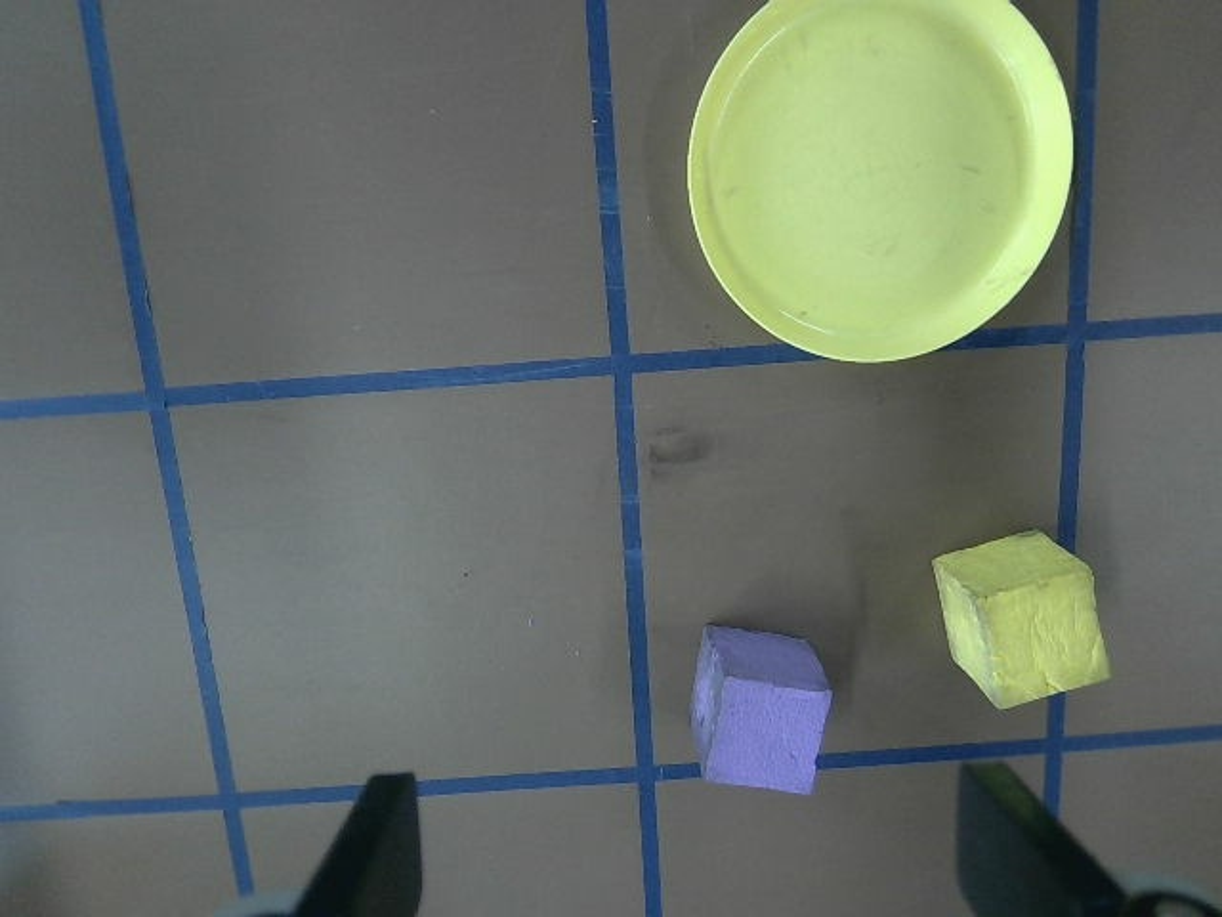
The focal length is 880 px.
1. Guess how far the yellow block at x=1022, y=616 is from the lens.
16.8 in.
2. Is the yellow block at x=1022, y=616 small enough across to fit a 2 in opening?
No.
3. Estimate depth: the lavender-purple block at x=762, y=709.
17.0 in.
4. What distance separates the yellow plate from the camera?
17.0 in.
